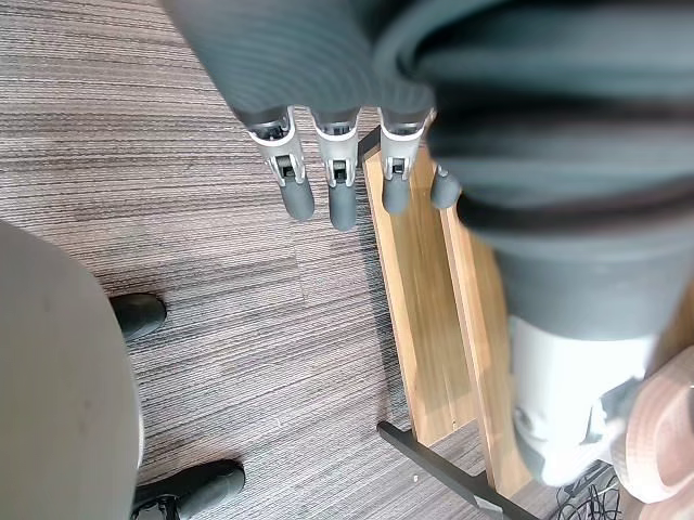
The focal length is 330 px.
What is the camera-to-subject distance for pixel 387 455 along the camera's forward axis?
682mm

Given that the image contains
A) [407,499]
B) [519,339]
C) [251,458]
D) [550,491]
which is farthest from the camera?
[550,491]

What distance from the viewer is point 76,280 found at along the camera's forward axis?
0.533ft

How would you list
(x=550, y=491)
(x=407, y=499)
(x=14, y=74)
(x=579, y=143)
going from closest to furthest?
(x=579, y=143), (x=14, y=74), (x=407, y=499), (x=550, y=491)

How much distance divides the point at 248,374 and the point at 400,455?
1.259 ft

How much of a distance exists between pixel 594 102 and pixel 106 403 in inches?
7.30

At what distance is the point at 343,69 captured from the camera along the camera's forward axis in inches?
2.43

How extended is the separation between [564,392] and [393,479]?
75.0 cm

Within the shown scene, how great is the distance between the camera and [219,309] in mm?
528

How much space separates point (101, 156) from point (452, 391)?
690 millimetres

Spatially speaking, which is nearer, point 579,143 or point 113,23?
point 579,143

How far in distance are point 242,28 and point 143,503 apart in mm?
615

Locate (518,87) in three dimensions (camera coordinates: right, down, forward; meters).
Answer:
(0.022, -0.024, 0.044)

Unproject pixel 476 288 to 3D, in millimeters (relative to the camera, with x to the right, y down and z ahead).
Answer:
(154, 25, 419)

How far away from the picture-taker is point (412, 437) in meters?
0.606

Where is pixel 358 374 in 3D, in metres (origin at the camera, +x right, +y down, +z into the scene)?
(0.003, 0.211, 0.651)

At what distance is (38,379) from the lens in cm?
11.2

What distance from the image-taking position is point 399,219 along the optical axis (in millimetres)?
581

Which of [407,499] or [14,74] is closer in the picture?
[14,74]

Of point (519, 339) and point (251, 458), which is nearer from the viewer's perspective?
point (519, 339)

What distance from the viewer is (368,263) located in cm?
66.8

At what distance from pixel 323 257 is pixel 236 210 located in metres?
0.174

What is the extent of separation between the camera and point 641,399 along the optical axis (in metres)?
0.266
